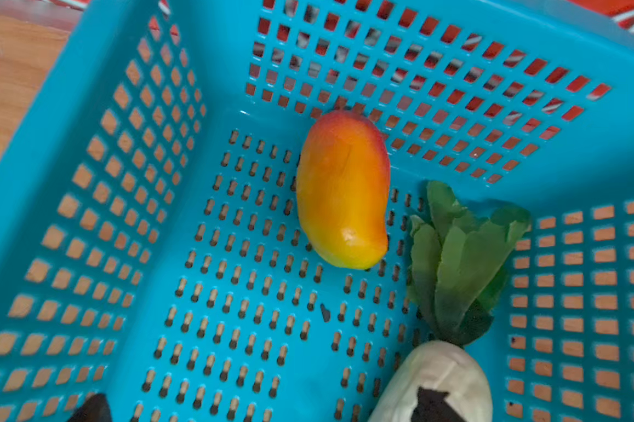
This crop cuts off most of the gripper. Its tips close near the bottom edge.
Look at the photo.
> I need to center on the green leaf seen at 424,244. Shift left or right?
I'd say right.
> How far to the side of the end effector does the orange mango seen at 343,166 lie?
4.3 centimeters to the right.
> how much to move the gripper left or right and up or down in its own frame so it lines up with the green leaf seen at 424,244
It's 9.8 centimeters to the right and 3.4 centimeters down.
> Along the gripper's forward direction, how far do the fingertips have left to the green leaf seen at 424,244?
Estimated 12.3 centimeters.
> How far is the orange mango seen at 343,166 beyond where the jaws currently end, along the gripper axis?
11.2 centimeters from the fingertips.
